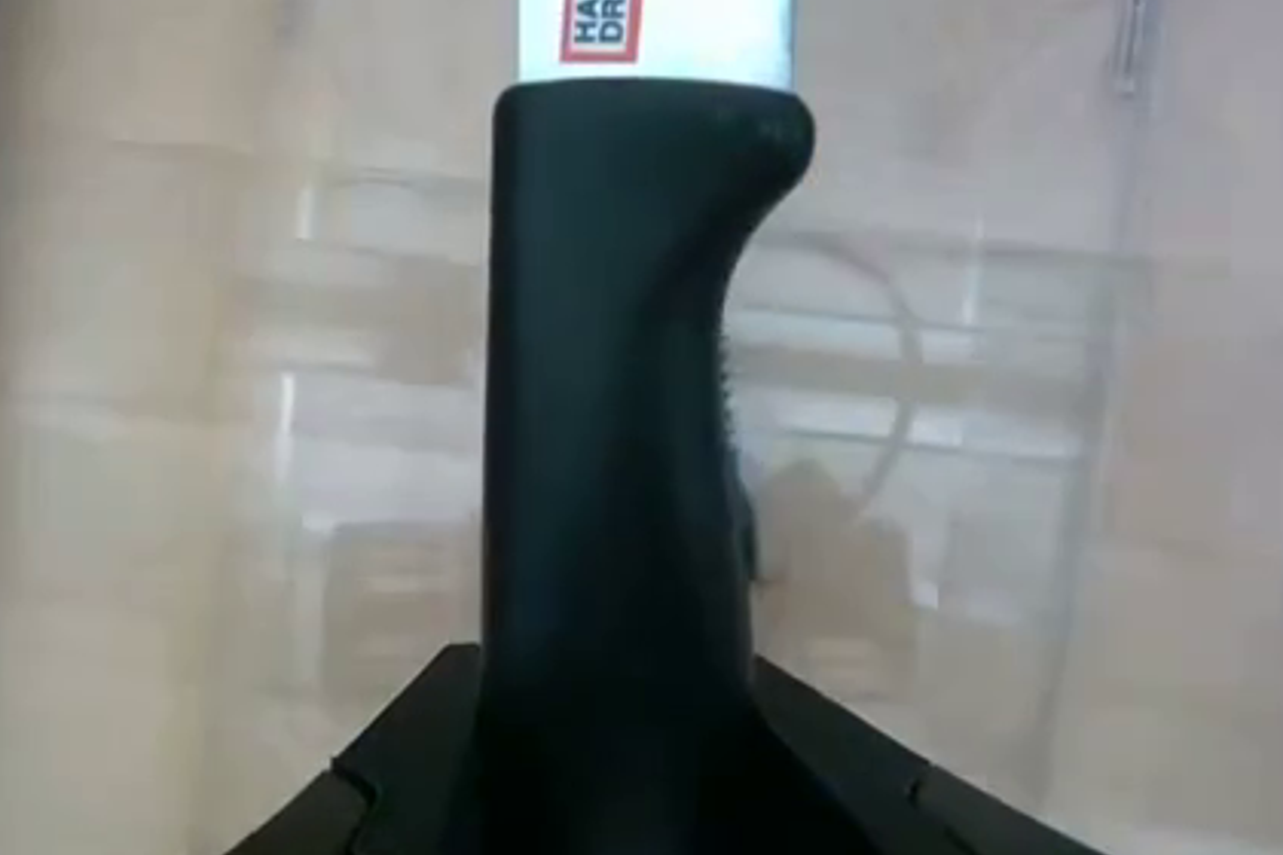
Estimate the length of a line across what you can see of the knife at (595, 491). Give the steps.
Actual size ≈ 2.1 cm
Edges: (487, 488), (737, 497)
Size in pixels = √((737 − 487)² + (497 − 488)²) = 250 px
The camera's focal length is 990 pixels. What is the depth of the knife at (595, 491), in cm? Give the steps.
Depth = focal length × actual size ÷ size in pixels = 990 × 2.1 ÷ 250 = 8.3 cm
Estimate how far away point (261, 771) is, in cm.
17.0
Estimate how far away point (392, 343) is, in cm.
16.0
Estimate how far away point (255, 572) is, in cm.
16.7
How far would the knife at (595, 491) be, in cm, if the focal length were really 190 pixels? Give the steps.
Depth = focal length × actual size ÷ size in pixels = 190 × 2.1 ÷ 250 = 1.6 cm
